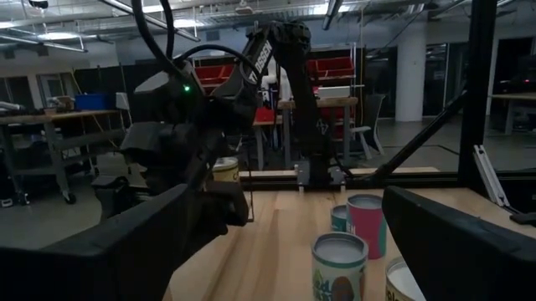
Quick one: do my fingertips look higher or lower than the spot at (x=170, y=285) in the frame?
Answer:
Higher.
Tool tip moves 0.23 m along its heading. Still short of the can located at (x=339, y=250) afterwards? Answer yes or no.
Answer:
No.
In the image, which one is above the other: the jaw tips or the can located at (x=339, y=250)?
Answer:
The jaw tips.
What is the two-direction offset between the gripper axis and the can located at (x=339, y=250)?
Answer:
Right 0.070 m / down 0.156 m.
